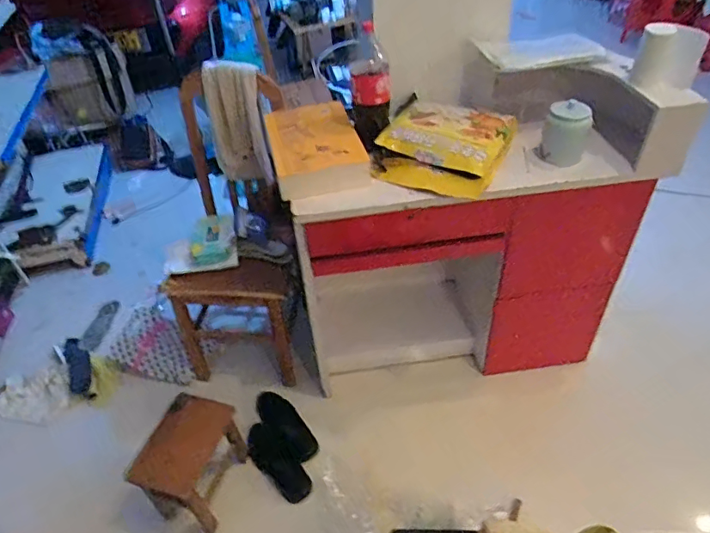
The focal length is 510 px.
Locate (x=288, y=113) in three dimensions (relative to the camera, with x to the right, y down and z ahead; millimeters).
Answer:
(-191, -438, 1455)

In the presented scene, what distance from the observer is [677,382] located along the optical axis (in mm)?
1457

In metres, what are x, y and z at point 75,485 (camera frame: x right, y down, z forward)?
(-0.999, 0.781, 1.807)

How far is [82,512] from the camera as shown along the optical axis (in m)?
1.78

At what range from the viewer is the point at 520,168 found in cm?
130.7

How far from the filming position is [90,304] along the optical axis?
2.31m

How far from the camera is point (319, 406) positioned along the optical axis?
5.673 ft

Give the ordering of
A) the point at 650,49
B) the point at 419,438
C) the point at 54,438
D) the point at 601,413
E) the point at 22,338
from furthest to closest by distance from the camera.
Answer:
the point at 22,338
the point at 54,438
the point at 419,438
the point at 601,413
the point at 650,49

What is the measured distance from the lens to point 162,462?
1401 millimetres

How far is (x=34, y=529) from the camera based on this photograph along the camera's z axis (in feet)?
5.70

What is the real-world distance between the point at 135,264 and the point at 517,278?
1.94 metres

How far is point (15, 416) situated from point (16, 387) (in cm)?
11.0

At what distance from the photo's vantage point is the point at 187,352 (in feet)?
6.20

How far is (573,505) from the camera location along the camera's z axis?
1.54 metres

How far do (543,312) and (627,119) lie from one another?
27.09 inches

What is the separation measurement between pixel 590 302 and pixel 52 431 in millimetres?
1934

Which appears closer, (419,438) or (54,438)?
(419,438)

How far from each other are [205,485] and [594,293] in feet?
4.23

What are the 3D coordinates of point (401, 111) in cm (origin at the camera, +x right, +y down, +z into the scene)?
(13.3, -44.1, 144.0)

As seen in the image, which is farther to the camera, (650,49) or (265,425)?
(265,425)

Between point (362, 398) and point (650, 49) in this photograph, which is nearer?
point (650, 49)

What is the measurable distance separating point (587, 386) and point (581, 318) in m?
0.23

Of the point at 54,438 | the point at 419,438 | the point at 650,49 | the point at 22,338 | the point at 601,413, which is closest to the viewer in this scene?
the point at 650,49
